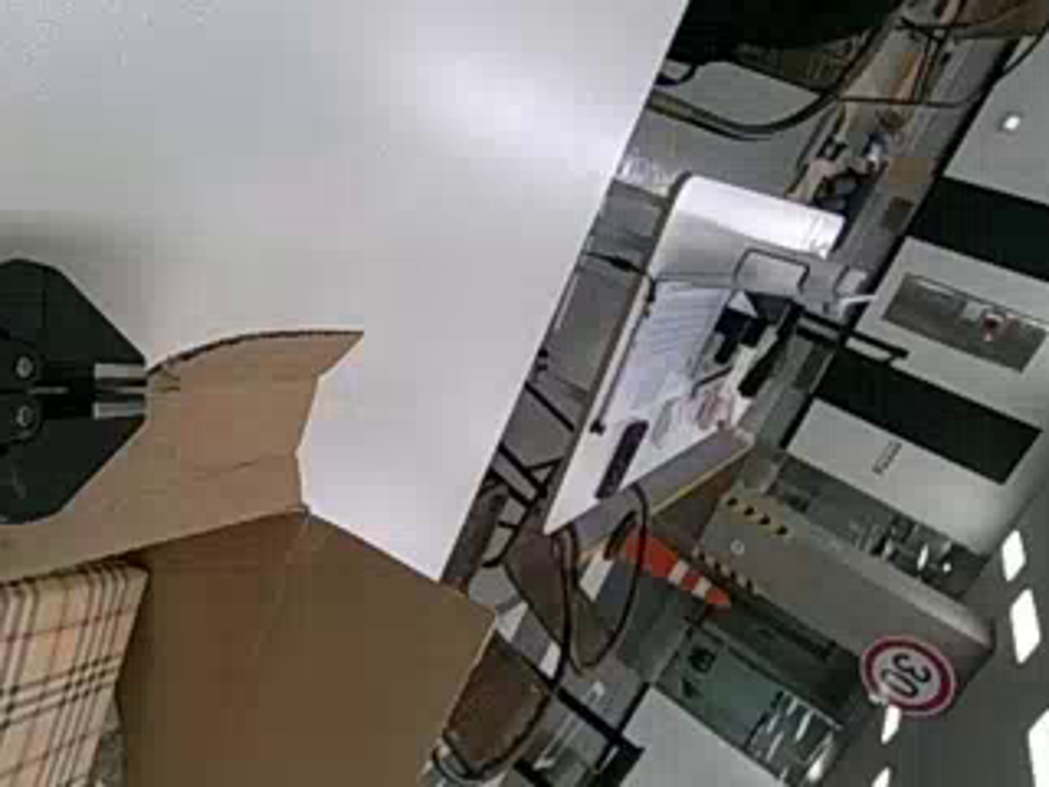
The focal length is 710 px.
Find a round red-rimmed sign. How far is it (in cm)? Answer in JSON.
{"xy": [909, 673], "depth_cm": 400.7}
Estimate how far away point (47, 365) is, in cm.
13.7
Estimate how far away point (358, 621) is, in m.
0.26
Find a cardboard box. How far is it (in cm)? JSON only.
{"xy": [306, 647], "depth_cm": 26.3}
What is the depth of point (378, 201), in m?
0.34
